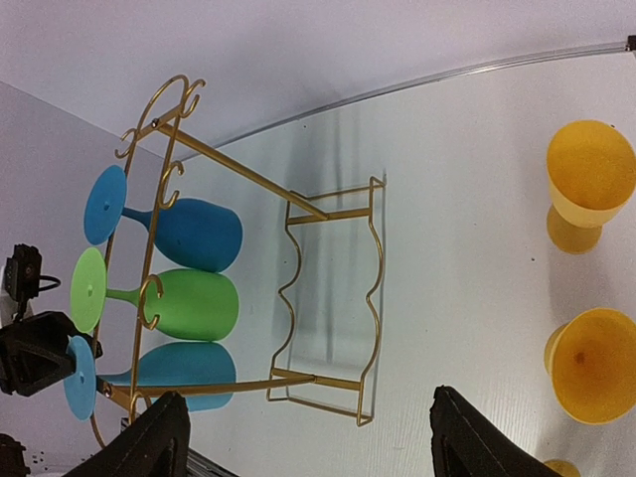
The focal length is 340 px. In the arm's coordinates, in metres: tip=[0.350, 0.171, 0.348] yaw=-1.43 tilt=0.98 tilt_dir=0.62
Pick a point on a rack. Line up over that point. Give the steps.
Rack: pixel (166, 124)
Spot straight below the gripper: (475, 365)
Offset right in the picture ≈ -0.170 m
Offset up in the picture ≈ 0.213 m
Picture right, in the arm's axes = (cos(yaw), sin(yaw)) = (cos(-1.43), sin(-1.43)) = (0.140, -0.990)
Picture up, in the arm's axes = (-sin(yaw), cos(yaw)) = (0.990, 0.140)
Move = offset right * picture right + offset up * picture up = -0.170 * (0.140, -0.990) + 0.213 * (0.990, 0.140) = (0.187, 0.198) m
Goal = tip + move = (0.350, 0.171) + (0.187, 0.198) = (0.537, 0.369) m
Distance to move = sqrt(0.187^2 + 0.198^2) = 0.272 m
Lined up already (within 0.02 m)? 0.272 >= 0.02, so no
